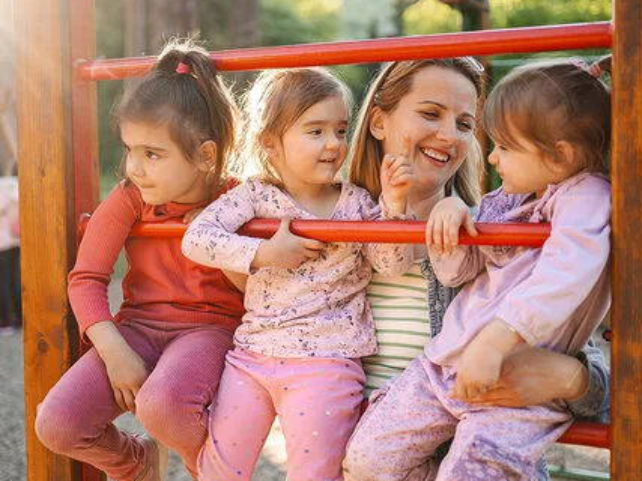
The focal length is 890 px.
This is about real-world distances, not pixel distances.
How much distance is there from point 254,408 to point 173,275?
1.27 feet

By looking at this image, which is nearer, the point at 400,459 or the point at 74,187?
the point at 400,459

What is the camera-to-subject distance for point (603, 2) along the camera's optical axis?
15.5m

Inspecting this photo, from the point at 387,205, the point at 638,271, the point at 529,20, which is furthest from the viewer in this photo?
the point at 529,20

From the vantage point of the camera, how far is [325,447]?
161 cm

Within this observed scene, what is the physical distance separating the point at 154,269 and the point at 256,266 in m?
0.37

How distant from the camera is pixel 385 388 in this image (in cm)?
161

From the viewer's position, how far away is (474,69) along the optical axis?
74.5 inches

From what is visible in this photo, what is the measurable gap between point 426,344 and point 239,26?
794cm

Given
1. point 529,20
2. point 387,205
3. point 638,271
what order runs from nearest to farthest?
point 638,271 → point 387,205 → point 529,20

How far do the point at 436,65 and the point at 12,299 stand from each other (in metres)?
5.73

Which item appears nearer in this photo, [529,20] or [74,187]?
[74,187]

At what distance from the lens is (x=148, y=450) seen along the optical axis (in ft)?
6.46

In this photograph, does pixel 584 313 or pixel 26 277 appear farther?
pixel 26 277

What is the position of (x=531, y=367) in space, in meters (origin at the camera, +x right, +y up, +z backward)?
(0.33, -0.20, -1.41)

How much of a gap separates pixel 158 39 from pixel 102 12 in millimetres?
18278

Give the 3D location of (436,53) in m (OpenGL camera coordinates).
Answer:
(0.19, 0.31, -1.46)

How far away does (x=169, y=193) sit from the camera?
184 cm

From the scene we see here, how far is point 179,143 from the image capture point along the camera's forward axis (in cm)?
182

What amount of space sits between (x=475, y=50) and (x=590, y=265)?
0.39 meters

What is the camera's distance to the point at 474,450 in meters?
1.41

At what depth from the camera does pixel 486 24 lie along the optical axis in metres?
4.19

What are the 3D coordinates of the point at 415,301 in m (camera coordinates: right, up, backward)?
(0.19, -0.12, -1.78)
